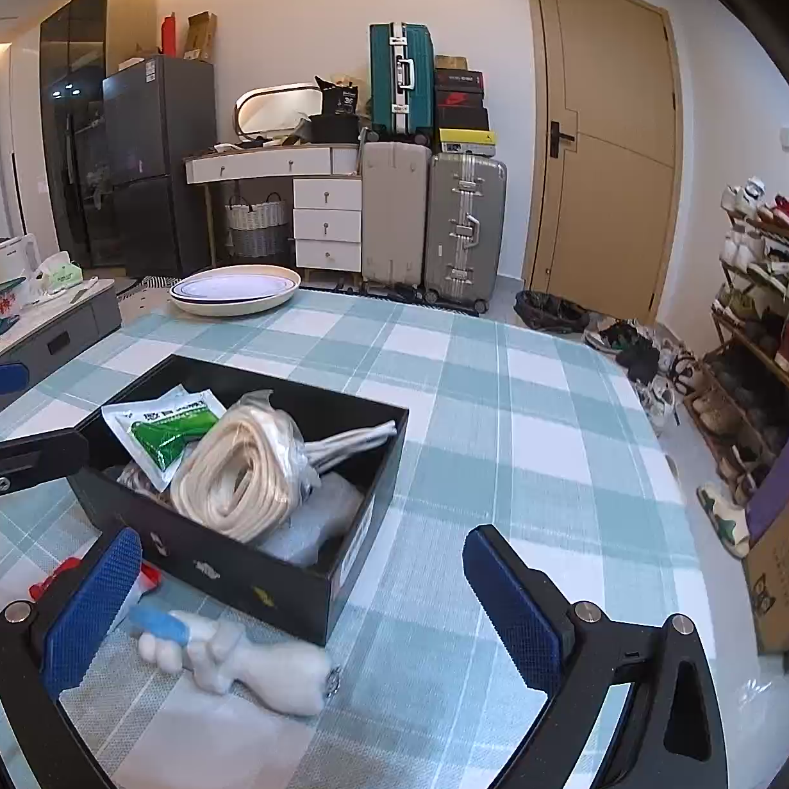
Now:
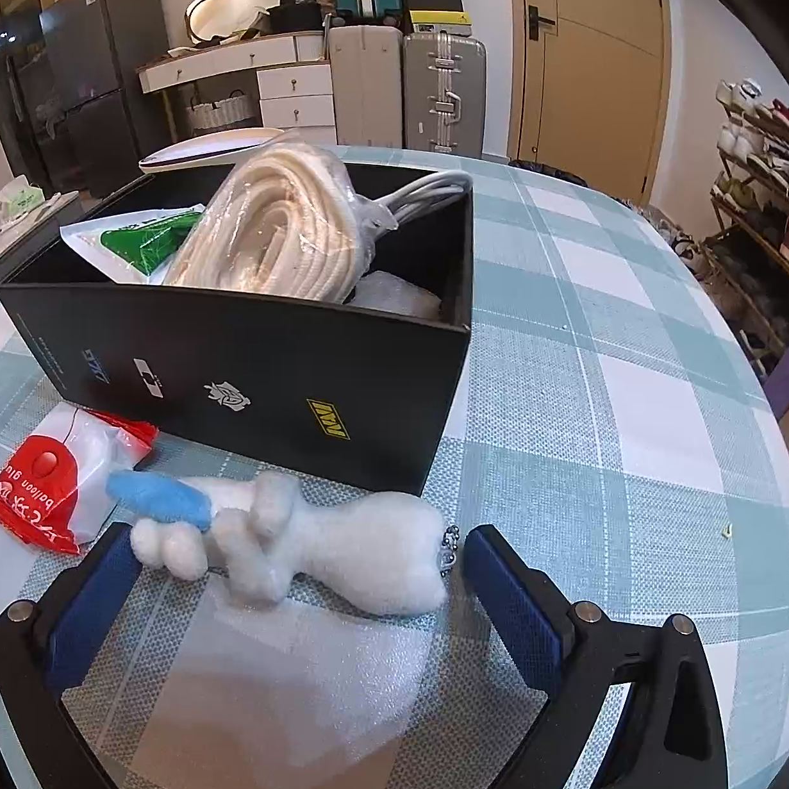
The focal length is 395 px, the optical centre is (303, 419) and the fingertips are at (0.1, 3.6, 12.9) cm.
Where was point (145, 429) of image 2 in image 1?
[153, 571]
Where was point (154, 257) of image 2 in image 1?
[168, 457]
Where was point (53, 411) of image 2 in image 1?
[83, 533]
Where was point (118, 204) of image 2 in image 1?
[145, 384]
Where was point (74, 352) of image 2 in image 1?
[108, 509]
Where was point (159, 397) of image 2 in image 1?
[164, 555]
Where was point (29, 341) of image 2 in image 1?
[75, 490]
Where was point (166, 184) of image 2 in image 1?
[186, 365]
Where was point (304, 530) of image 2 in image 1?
[242, 657]
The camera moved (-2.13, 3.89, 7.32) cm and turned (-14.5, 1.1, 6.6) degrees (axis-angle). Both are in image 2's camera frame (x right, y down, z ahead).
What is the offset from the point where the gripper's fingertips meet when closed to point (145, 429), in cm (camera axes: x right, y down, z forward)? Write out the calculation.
Match in image 1: (153, 571)
Lens distortion: too large to triangulate
Estimated depth ≈ 13.8 cm
Right of the camera ≈ -5.8 cm
Down from the camera ≈ 0.4 cm
Offset = (right, down, depth) - fingertips = (-5.8, 0.4, 13.8) - (0.1, 3.6, 12.9) = (-5.9, -3.2, 0.9) cm
Would the fingertips close on that exact spot? no
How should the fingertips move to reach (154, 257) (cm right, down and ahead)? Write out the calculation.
Match in image 1: (168, 457)
Lens distortion: too large to triangulate
Estimated depth ≈ 13.5 cm
Right of the camera ≈ -5.7 cm
Down from the camera ≈ -6.2 cm
Offset = (right, down, depth) - fingertips = (-5.7, -6.2, 13.5) - (0.1, 3.6, 12.9) = (-5.8, -9.8, 0.6) cm
Would the fingertips close on that exact spot? no
